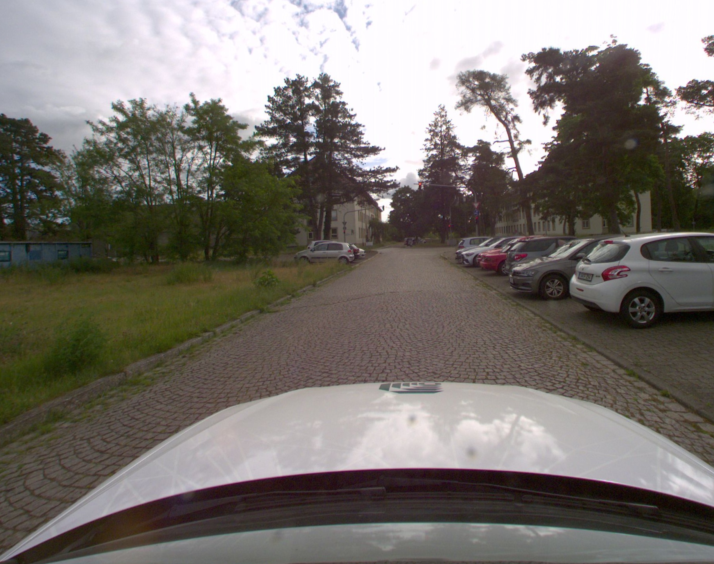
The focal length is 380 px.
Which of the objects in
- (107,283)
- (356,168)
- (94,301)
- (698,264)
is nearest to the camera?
(698,264)

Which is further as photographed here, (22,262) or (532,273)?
(22,262)

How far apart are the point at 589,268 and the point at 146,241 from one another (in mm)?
23141

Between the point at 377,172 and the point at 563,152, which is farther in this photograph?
the point at 377,172

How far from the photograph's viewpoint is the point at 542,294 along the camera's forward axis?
28.3 ft

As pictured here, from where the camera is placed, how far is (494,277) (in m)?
13.7

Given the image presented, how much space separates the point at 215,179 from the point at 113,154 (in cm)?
578

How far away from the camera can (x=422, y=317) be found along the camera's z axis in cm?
719

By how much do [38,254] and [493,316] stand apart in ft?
75.0

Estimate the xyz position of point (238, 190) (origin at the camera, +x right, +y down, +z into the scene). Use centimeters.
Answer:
(-668, -530, 2267)

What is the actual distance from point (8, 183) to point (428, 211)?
54.3m

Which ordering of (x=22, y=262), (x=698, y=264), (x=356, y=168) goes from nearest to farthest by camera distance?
(x=698, y=264) < (x=22, y=262) < (x=356, y=168)

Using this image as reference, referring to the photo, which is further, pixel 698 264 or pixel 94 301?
pixel 94 301

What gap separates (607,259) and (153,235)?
23.8 metres

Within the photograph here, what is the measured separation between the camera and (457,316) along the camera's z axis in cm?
720

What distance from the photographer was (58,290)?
50.6 feet

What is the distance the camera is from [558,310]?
7348 mm

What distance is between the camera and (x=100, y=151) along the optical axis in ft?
68.3

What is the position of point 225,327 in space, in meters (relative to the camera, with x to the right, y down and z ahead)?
(-2.39, 0.81, 7.68)

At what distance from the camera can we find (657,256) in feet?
18.3

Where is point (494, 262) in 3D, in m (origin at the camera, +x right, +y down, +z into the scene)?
(5.35, -0.75, 14.08)

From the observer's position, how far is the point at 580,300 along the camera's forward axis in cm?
647

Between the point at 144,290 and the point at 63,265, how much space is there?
8.96 meters
